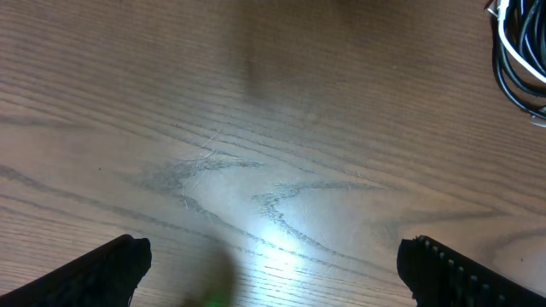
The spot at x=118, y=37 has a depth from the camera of 8 inches.
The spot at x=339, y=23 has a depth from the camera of 8 inches.
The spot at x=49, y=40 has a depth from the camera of 8 inches.
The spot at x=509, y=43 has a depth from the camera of 8 inches.
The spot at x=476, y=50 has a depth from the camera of 8 inches.
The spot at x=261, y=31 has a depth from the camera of 8 inches.
